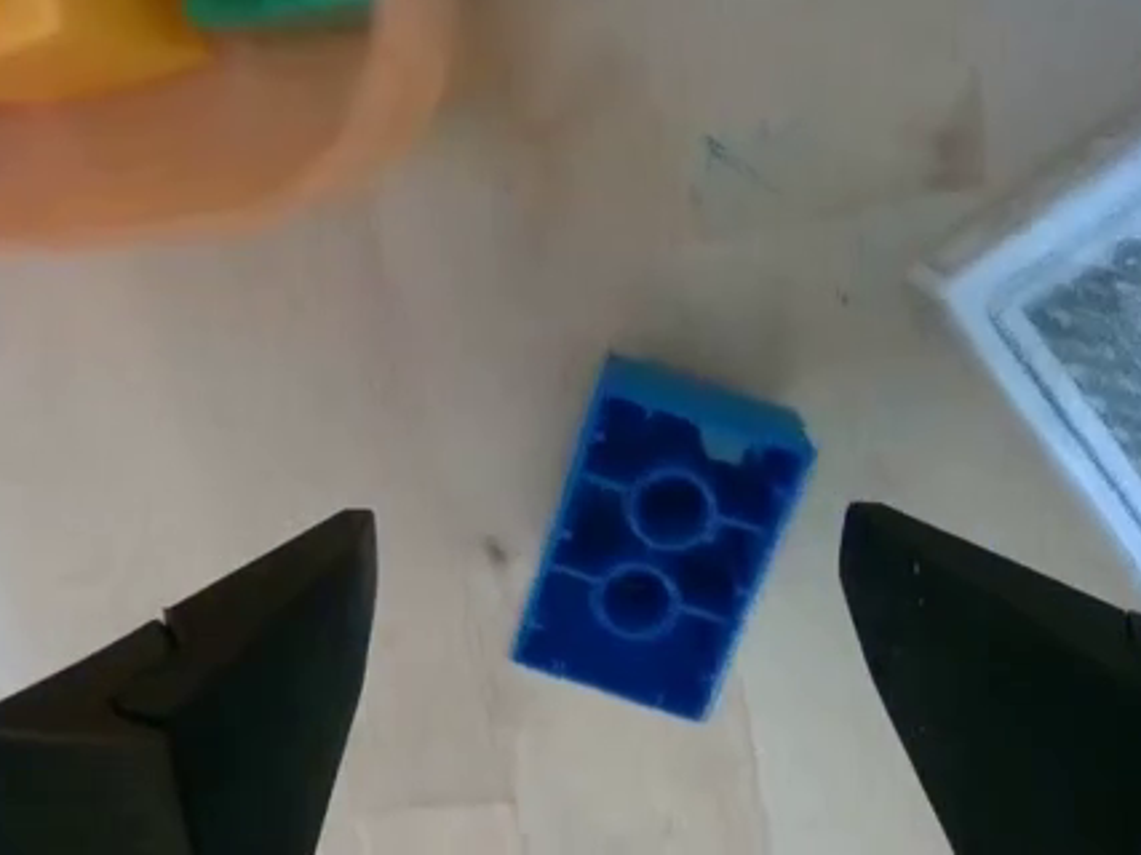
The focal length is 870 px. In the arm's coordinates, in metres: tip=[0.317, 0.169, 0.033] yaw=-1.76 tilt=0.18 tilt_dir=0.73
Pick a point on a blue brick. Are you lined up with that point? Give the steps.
Blue brick: at (661, 533)
Spot straight below the gripper: (613, 478)
Error right in the picture ≈ 0.007 m
Error up in the picture ≈ -0.008 m
Picture right, in the arm's axes = (cos(yaw), sin(yaw)) = (cos(-1.76), sin(-1.76)) = (-0.188, -0.982)
Picture up, in the arm's axes = (-sin(yaw), cos(yaw)) = (0.982, -0.188)
Move = error right · picture right + error up · picture up = 0.007 · (-0.188, -0.982) + (-0.008) · (0.982, -0.188) = (-0.009, -0.005) m
New position = tip + move = (0.317, 0.169) + (-0.009, -0.005) = (0.308, 0.164) m
Distance to move = √((-0.009)² + (-0.005)²) = 0.010 m
Lined up (within 0.02 m)? 0.010 < 0.02, so yes
